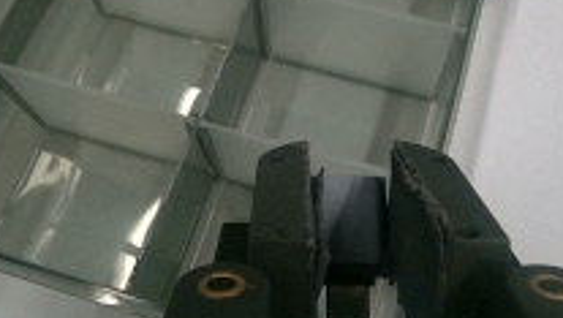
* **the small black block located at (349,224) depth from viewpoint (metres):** 0.092
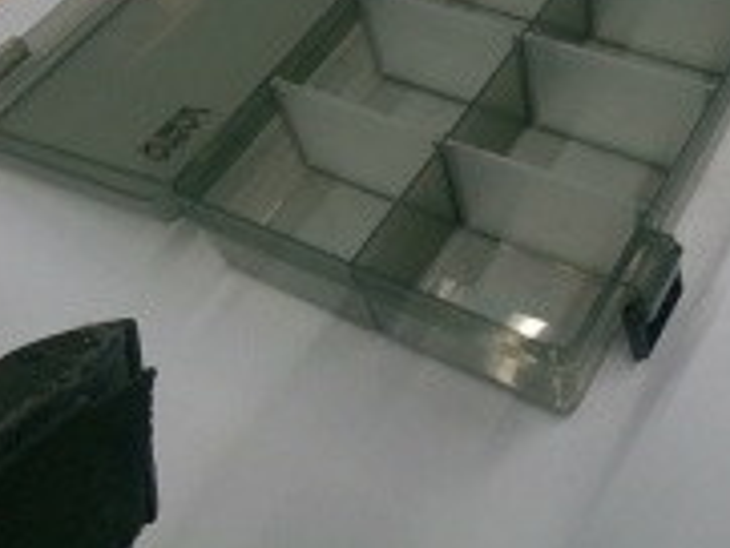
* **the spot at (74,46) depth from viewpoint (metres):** 0.377
